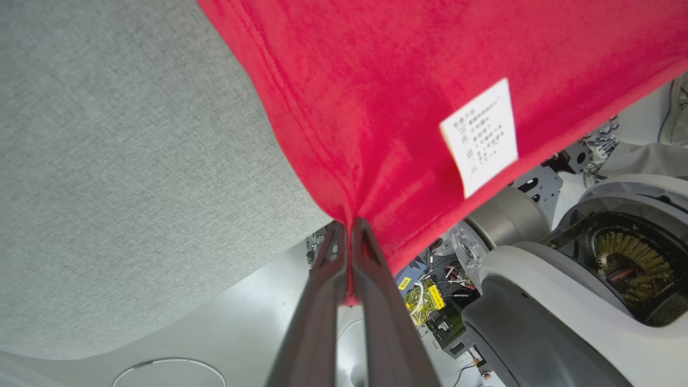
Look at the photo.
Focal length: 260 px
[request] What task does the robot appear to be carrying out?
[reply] It seems to be handling a piece of fabric, gripping it by its edge.
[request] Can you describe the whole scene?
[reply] A gripper with two dark fingers pinches the edge of a red piece of fabric that has a white printed label on it. A plain grey surface fills the left side of the view. On the right are a rounded white and grey machine part and a jumble of wires and electronic parts.
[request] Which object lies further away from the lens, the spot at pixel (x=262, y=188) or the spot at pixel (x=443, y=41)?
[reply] spot at pixel (x=262, y=188)
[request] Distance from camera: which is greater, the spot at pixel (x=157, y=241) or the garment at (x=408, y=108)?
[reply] spot at pixel (x=157, y=241)
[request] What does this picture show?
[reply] It shows a gripper holding red fabric with a white label beside a grey surface, with robotic hardware and wiring in the background.
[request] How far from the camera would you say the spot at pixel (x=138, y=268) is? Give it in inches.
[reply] 6.6
